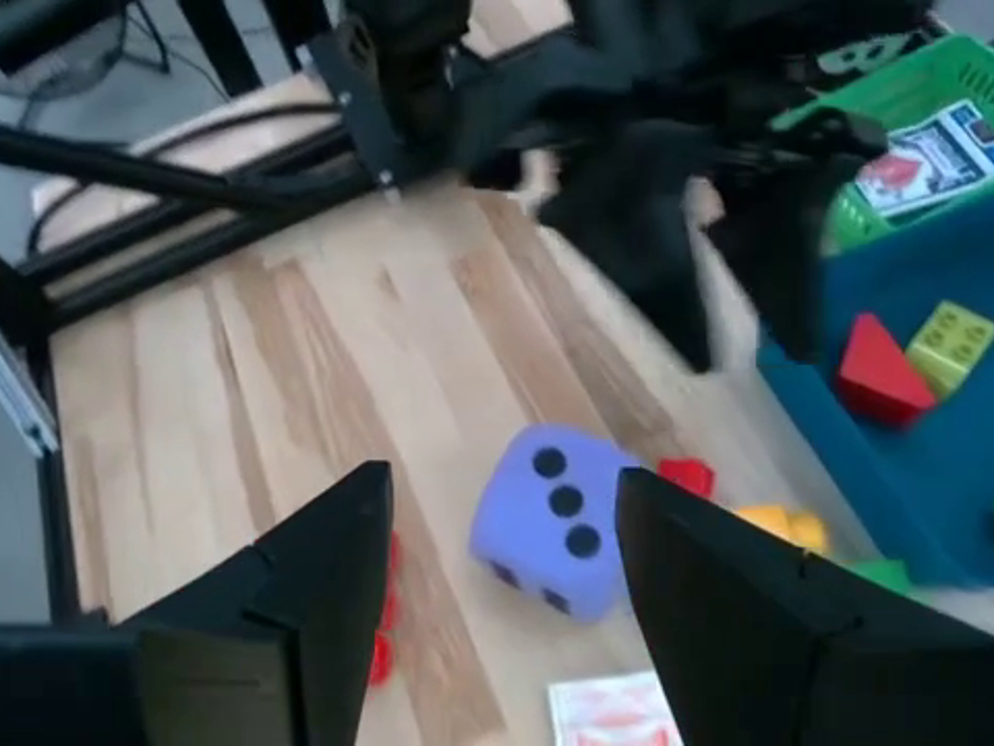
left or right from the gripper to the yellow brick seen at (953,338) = right
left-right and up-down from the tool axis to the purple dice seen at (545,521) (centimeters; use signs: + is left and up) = [-4.1, -12.9]
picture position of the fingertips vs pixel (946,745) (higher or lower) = higher
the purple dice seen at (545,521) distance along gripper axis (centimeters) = 19.2
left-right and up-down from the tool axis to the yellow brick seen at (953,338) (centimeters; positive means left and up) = [-29.4, -6.3]
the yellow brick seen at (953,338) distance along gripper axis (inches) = 11.2
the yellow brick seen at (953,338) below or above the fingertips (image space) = above
